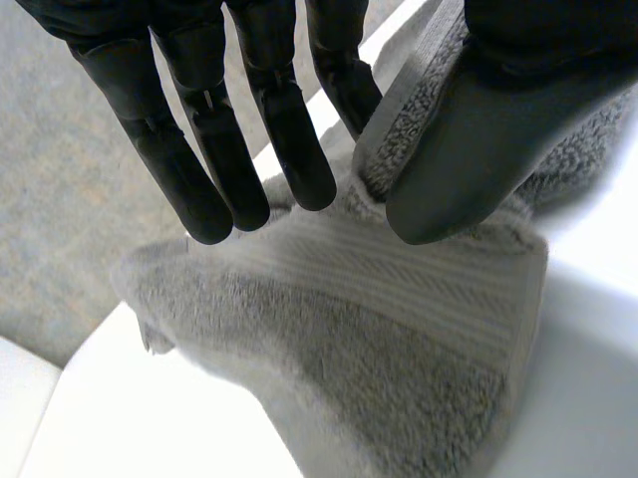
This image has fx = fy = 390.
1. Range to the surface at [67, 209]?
about 62cm
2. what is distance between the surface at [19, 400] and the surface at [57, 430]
about 12cm
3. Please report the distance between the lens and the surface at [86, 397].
about 46cm
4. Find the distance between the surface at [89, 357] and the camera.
about 57cm
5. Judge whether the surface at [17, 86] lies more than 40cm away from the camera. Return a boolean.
true
